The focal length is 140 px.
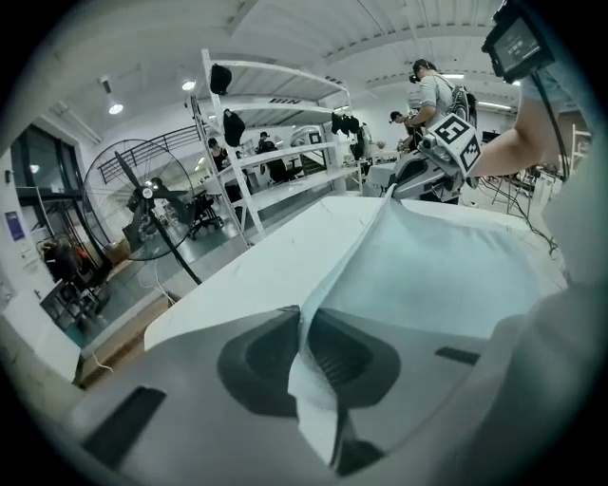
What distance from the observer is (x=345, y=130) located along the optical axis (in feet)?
5.310

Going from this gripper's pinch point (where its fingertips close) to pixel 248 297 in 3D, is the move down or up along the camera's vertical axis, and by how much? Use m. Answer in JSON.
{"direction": "down", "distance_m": 0.042}

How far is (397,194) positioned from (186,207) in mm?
1227

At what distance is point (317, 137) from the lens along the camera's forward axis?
1.572 meters

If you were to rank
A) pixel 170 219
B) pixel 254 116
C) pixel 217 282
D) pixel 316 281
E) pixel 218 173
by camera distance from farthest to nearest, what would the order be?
pixel 218 173, pixel 254 116, pixel 170 219, pixel 217 282, pixel 316 281

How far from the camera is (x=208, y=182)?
173.4 cm

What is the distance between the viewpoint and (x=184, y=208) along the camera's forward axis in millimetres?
860

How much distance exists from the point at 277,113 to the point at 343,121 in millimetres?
932

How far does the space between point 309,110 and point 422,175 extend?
1575 millimetres

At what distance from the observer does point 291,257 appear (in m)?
0.286

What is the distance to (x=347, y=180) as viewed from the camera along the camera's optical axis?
2.763 metres

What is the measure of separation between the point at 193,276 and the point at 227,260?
61.9 centimetres

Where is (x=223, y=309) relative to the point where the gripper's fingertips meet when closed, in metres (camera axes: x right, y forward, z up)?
(-0.138, 0.093, -0.062)

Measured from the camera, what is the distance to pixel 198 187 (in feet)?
5.833

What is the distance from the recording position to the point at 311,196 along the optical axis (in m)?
2.625

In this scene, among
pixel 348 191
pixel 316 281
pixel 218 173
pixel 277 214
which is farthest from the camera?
pixel 348 191

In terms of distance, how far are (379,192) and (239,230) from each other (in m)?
1.981

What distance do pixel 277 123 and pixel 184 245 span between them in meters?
2.176

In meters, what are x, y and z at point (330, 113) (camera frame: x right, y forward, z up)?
(0.323, 1.403, 1.541)

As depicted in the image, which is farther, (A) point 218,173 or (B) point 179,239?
(A) point 218,173

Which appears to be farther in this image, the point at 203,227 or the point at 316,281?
the point at 203,227

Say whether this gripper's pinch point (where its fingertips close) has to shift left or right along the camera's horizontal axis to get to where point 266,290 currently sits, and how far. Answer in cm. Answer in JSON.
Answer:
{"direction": "left", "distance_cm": 6.9}

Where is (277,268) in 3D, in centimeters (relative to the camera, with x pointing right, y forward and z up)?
(-4.9, 26.7, -5.5)

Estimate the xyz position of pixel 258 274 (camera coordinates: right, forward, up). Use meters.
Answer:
(-0.085, 0.262, -0.068)

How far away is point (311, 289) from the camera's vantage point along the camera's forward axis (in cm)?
20.8

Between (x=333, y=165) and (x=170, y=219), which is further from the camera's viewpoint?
(x=333, y=165)

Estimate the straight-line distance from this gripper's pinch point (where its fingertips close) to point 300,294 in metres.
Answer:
0.099
